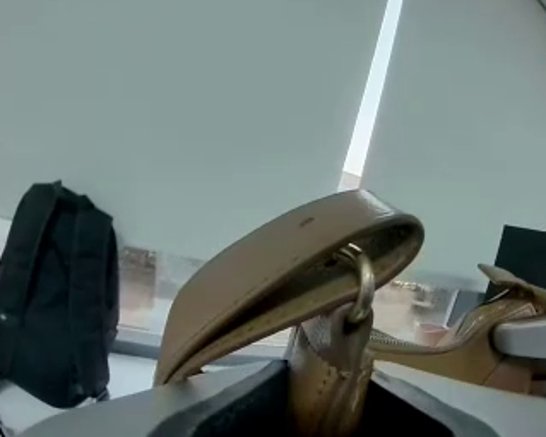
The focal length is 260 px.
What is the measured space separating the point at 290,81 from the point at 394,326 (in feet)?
3.352

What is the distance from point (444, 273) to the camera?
0.783 meters

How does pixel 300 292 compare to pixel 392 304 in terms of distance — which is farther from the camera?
pixel 392 304

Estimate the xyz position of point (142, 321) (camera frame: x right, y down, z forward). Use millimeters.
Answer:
(-456, 344, 818)

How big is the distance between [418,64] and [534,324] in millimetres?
863

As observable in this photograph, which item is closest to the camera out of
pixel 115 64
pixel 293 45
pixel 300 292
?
pixel 300 292

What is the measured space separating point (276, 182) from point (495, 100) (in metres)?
0.960

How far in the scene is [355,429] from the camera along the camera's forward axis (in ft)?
0.249

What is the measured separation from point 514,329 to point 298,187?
0.596 metres

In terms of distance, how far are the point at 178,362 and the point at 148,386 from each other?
72.6cm

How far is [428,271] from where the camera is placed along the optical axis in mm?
767

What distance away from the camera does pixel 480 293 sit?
0.866 meters

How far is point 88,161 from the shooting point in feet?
1.872

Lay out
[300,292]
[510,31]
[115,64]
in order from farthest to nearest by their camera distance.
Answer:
[510,31], [115,64], [300,292]

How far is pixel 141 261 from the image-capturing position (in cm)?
81.8

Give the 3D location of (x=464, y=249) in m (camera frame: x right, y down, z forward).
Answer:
(0.711, 0.110, 0.791)

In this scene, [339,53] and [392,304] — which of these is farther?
[392,304]

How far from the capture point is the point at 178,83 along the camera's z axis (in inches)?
23.22

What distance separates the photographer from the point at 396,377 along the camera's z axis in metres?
0.075

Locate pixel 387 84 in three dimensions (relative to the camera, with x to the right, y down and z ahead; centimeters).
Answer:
(33.0, -40.9, 67.6)

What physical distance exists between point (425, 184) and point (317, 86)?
0.451 meters

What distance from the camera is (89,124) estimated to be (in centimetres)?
55.9

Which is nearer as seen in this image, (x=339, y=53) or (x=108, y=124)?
(x=108, y=124)
